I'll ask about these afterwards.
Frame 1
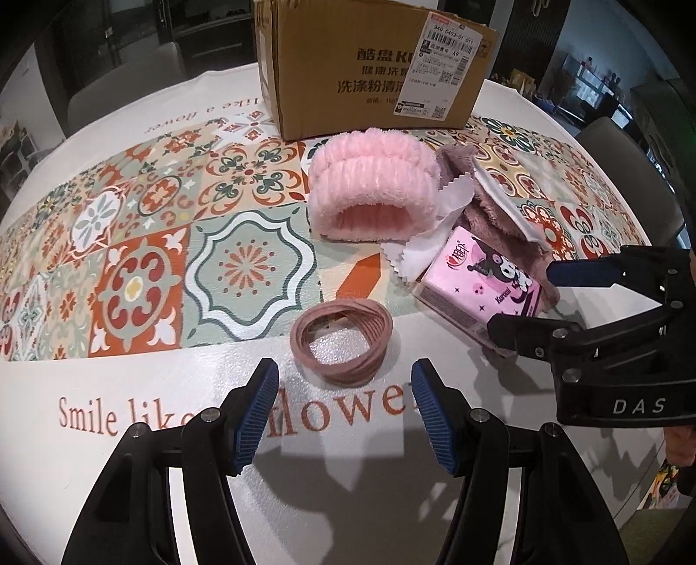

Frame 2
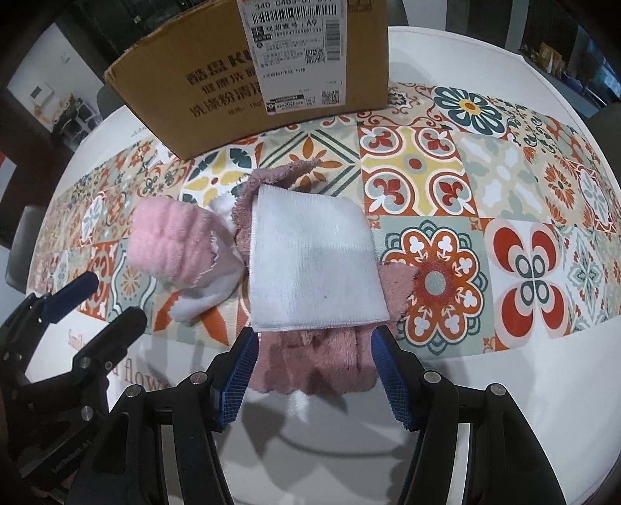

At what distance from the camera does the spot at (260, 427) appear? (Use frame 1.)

91 millimetres

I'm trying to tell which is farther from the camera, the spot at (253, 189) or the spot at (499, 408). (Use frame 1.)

the spot at (253, 189)

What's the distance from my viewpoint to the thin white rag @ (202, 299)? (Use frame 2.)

155 millimetres

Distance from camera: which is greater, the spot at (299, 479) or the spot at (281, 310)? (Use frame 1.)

the spot at (281, 310)

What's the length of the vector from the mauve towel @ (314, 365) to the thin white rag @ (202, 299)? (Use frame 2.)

89 millimetres

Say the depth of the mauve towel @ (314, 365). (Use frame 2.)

136 millimetres

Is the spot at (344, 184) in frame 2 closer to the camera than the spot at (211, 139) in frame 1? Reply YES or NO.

YES

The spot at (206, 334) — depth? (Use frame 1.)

141 millimetres

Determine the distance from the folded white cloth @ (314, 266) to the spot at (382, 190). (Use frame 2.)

85 millimetres

